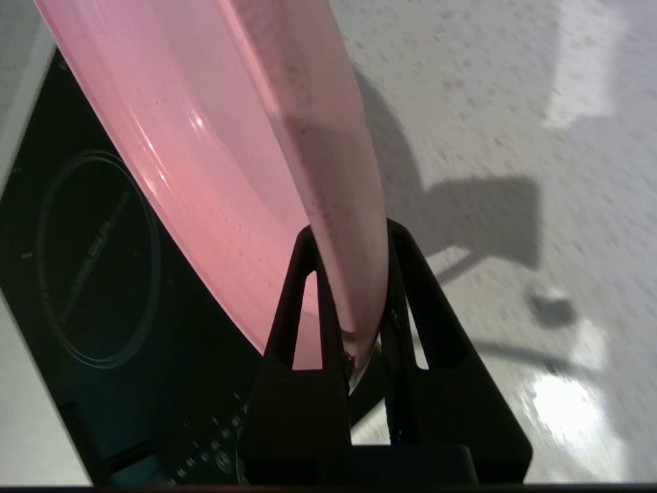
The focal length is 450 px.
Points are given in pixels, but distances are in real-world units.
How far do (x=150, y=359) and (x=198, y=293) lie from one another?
0.265ft

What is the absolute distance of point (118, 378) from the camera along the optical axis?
365 mm

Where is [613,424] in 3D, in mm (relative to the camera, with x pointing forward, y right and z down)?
(197, 125, 79)

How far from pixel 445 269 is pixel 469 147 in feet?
0.202

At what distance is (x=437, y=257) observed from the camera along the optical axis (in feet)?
0.759

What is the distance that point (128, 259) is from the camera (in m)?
0.344

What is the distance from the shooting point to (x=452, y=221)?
0.744 feet

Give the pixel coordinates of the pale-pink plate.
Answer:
(230, 158)

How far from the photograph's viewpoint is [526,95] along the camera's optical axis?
0.207 m

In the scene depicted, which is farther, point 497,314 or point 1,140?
point 1,140

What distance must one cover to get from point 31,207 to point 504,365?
439 mm

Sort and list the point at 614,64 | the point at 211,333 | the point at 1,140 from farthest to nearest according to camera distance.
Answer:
the point at 1,140
the point at 211,333
the point at 614,64

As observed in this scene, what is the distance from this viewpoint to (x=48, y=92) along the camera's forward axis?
386 millimetres

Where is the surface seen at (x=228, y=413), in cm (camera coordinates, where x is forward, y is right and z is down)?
(30.0, -6.9, 11.4)

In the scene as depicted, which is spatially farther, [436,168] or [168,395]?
[168,395]

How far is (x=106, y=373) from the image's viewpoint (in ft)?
1.230

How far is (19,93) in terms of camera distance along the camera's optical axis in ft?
1.360

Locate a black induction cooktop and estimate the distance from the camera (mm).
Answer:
(93, 274), 372 mm

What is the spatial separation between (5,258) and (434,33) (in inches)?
18.82
